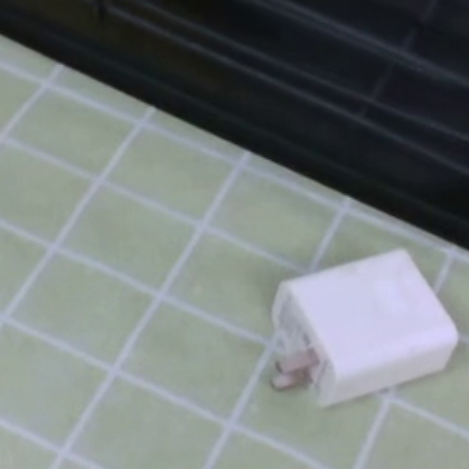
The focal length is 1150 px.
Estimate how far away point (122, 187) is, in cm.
50.6
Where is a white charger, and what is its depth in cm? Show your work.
Position in the image: (365, 329)
Endpoints: (274, 353), (442, 303)
Size in the image = √((442 - 274)² + (353 - 303)²) = 175 px
Physical size ≈ 6.8 cm
Depth = focal length × physical size / size in the image = 1150 × 6.8 / 175 = 44.7 cm
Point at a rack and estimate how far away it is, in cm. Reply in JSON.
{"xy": [327, 4], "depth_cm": 55.3}
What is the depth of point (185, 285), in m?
0.477
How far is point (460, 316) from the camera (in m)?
0.483
